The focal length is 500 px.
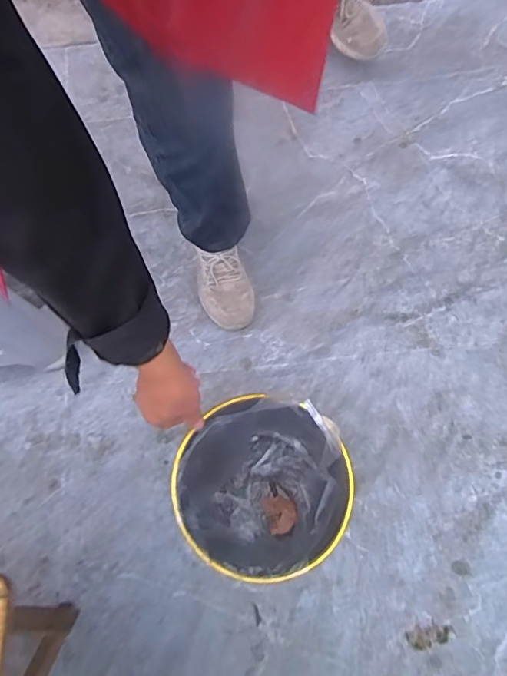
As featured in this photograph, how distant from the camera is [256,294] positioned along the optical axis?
966mm

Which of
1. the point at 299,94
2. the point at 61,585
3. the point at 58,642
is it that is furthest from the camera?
the point at 61,585

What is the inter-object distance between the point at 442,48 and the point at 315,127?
0.33 meters

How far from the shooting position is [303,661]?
78.3 cm

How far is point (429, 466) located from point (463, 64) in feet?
2.73

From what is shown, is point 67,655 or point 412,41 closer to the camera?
point 67,655

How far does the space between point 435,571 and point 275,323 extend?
0.50m

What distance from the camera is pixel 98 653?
2.659 ft

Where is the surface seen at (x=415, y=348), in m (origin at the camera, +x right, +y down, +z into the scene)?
(0.305, 0.019, 0.929)

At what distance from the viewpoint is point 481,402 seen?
0.88 meters

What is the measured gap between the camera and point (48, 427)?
0.93 meters

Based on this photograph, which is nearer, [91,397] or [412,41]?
[91,397]

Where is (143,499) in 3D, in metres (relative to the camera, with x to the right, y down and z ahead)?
(-0.195, 0.286, 0.875)

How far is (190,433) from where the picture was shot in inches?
25.85

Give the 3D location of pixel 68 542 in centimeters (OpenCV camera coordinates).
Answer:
(-32.0, 35.4, 85.7)

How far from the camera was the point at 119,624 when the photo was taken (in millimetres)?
820

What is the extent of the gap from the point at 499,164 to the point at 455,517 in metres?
0.68

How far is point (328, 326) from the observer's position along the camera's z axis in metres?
0.95

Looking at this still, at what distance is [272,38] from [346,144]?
0.48 m

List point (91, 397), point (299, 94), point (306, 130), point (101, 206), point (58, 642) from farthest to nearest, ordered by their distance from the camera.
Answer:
1. point (306, 130)
2. point (91, 397)
3. point (58, 642)
4. point (299, 94)
5. point (101, 206)

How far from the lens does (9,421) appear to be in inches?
37.30

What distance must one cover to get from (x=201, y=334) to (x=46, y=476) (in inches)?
14.99
